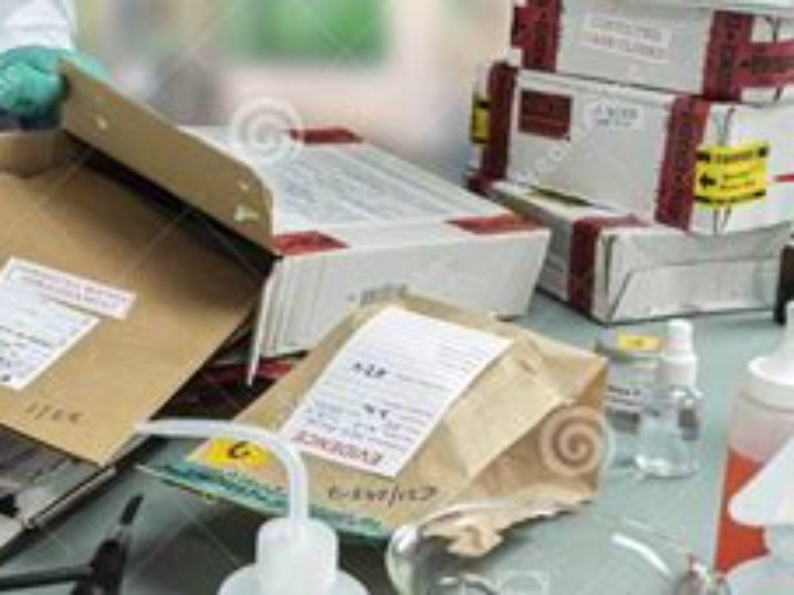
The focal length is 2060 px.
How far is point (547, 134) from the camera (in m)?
1.670
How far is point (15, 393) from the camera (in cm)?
115.9
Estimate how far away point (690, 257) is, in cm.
156.5
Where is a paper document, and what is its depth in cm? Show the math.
Pixel: (344, 187)
Edge pixels: (194, 131), (484, 208)
Size in the image = sqrt((484 - 194)^2 + (208 - 131)^2) = 300 px
Real size: about 22.9 cm
Depth = focal length * real size / size in the image = 2060 * 22.9 / 300 = 157.2 cm
